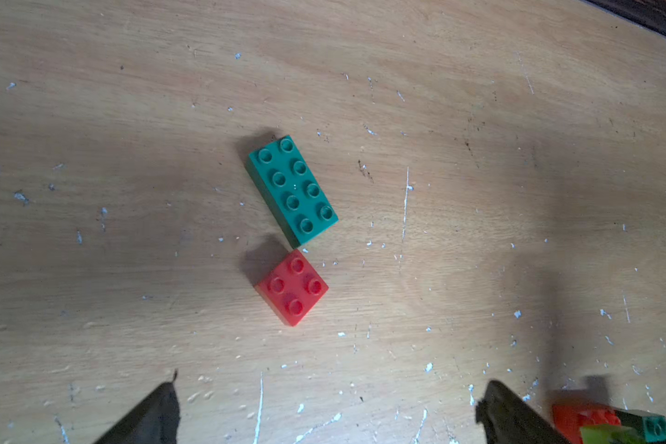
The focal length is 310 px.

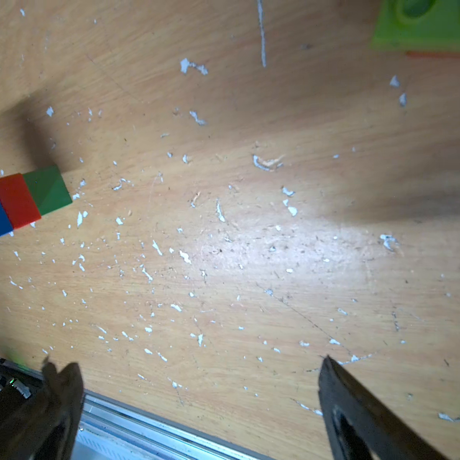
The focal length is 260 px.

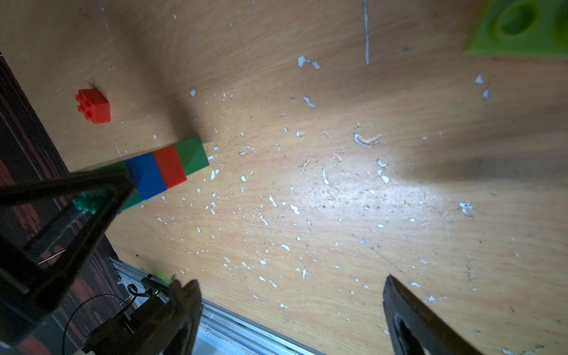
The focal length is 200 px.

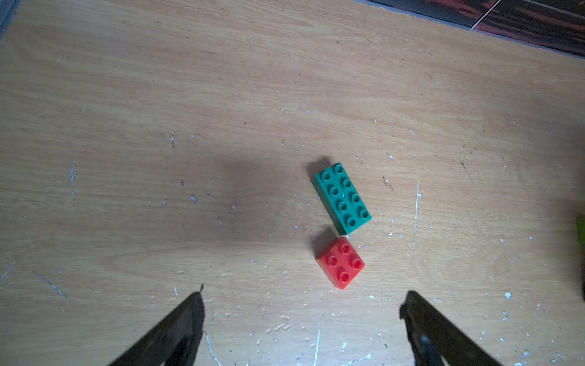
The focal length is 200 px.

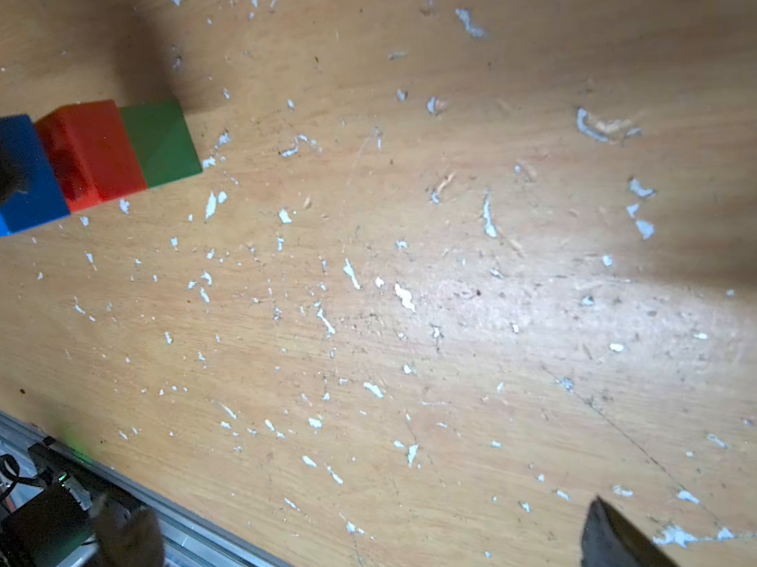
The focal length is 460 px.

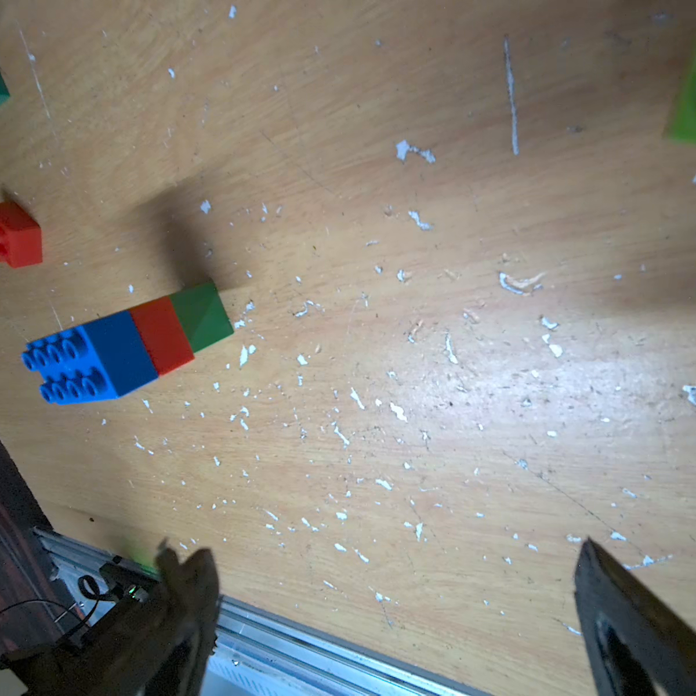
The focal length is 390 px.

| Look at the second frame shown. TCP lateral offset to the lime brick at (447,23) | 6 centimeters right. |
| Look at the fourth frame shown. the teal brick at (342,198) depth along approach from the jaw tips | 12 centimeters. |
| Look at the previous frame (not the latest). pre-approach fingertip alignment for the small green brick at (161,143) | 9 centimeters left and 5 centimeters up. |
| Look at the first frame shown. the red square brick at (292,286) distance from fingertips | 10 centimeters. |
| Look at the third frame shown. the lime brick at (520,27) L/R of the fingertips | Right. |
